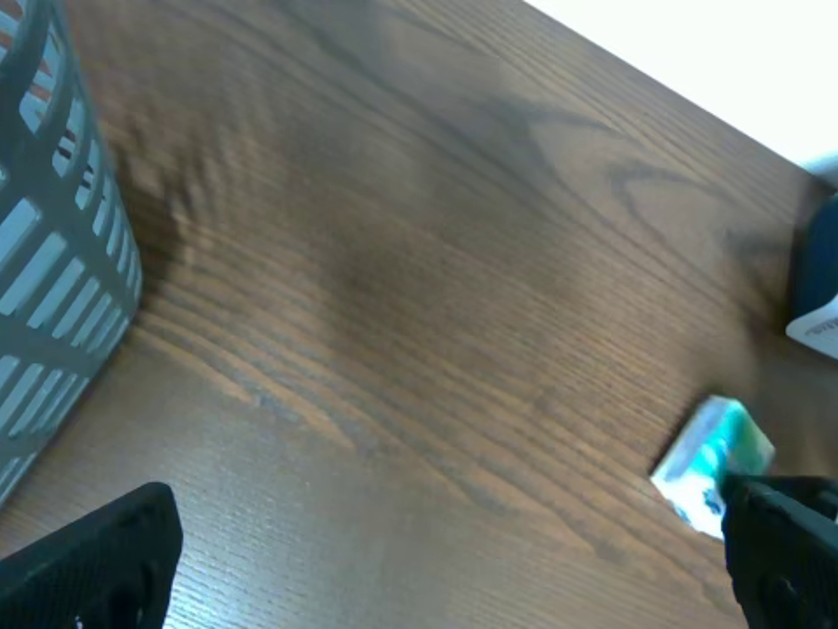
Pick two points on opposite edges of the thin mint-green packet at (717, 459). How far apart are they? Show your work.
Physical span: about 8.0 cm
Edges: (681, 515), (748, 413)
Apparent span = sqrt((748 - 681)^2 + (515 - 413)^2) = 122 px
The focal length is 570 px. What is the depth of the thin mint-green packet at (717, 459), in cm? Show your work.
Distance from the camera = focal length * physical span / apparent span = 570 * 8.0 / 122 = 37.4 cm
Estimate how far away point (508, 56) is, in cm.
41.8
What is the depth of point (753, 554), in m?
0.083
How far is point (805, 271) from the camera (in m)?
0.428
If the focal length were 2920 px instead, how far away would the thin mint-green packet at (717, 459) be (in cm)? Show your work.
Distance from the camera = focal length * physical span / apparent span = 2920 * 8.0 / 122 = 191.5 cm
